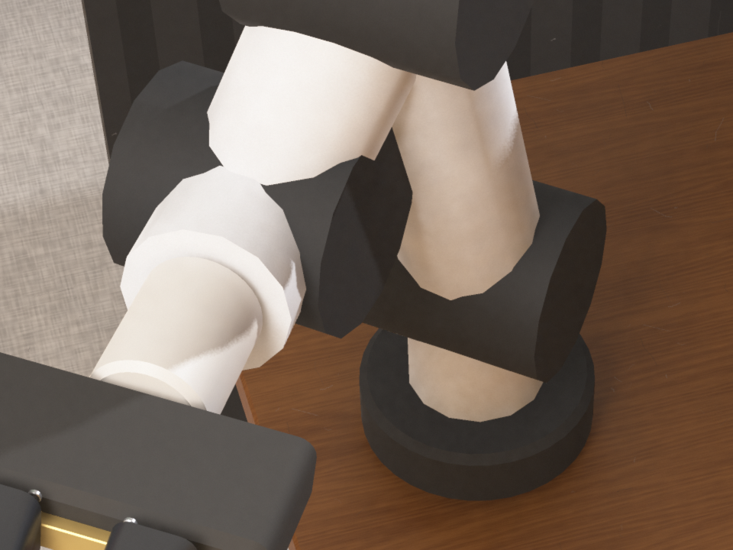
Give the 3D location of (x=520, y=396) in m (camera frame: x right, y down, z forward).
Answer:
(0.074, 0.059, 1.072)

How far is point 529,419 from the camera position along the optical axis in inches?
42.27

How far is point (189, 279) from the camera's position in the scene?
2.683 ft

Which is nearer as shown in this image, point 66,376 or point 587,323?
point 66,376

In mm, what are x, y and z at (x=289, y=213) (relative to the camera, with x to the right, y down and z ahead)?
(-30, -23, 846)

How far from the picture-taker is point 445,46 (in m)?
0.776

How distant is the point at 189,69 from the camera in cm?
89.6

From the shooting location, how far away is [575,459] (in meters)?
1.095

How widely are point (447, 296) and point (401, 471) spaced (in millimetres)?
122

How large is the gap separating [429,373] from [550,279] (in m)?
0.104

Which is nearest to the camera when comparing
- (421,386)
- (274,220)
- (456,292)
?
(274,220)

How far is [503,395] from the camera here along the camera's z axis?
41.89 inches

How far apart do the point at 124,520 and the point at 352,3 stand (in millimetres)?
198

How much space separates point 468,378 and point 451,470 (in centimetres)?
4.7

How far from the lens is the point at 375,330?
1.166m

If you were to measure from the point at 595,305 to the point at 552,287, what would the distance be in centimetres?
18.3

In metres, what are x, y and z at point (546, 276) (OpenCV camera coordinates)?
(0.080, 0.001, 0.986)

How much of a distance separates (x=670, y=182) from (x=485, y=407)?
23.2cm

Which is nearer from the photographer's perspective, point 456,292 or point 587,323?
point 456,292

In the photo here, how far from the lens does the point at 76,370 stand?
2065 mm

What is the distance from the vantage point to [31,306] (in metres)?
2.125

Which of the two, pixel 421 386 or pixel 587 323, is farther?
pixel 587 323

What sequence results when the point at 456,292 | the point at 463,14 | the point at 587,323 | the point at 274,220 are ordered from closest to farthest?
the point at 463,14, the point at 274,220, the point at 456,292, the point at 587,323
